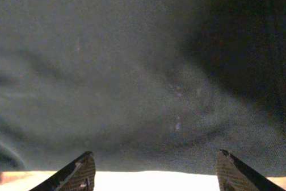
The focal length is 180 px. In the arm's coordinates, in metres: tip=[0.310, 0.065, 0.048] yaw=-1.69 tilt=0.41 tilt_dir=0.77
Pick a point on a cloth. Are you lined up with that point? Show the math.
Cloth: pixel (144, 81)
Spot straight below the gripper: (178, 128)
Gap right in the picture ≈ -0.030 m
Gap up in the picture ≈ 0.038 m
Picture right, in the arm's axes = (cos(yaw), sin(yaw)) = (cos(-1.69), sin(-1.69)) = (-0.119, -0.993)
Picture up, in the arm's axes = (-sin(yaw), cos(yaw)) = (0.993, -0.119)
Move = gap right × picture right + gap up × picture up = -0.030 × (-0.119, -0.993) + 0.038 × (0.993, -0.119) = (0.041, 0.025) m
New position = tip + move = (0.310, 0.065) + (0.041, 0.025) = (0.351, 0.090) m
Distance to move = √(0.041² + 0.025²) = 0.048 m
Lined up (within 0.02 m)? 0.048 ≥ 0.02, so no
